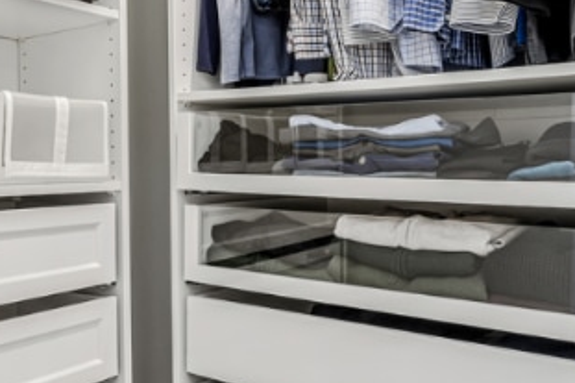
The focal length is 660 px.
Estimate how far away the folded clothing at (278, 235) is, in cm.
125.9
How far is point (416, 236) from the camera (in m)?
1.062
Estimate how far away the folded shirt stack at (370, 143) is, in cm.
113.0
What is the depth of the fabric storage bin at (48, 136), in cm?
116.1
